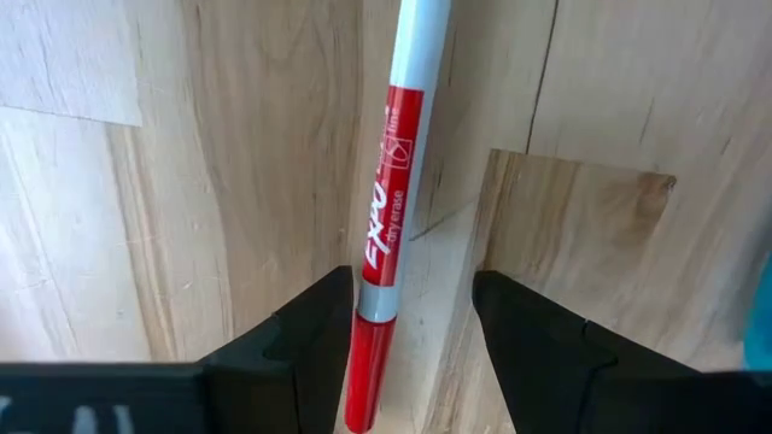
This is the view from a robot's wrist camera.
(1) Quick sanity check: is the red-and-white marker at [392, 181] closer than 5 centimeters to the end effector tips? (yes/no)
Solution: yes
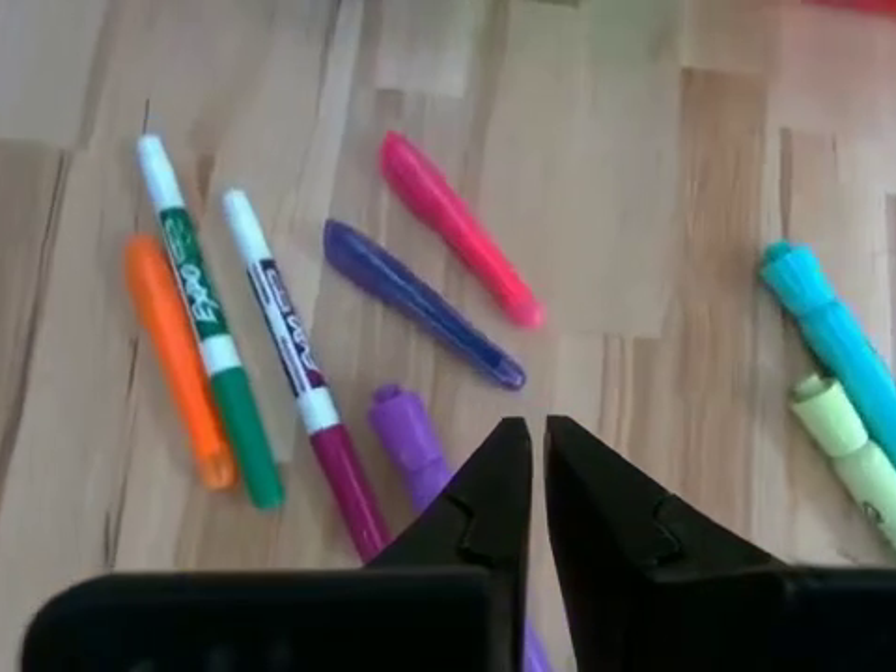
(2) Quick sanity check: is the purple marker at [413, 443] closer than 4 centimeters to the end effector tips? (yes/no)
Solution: no
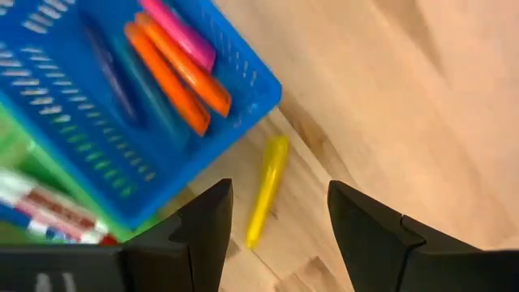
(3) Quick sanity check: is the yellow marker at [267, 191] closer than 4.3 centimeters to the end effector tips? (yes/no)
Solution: no
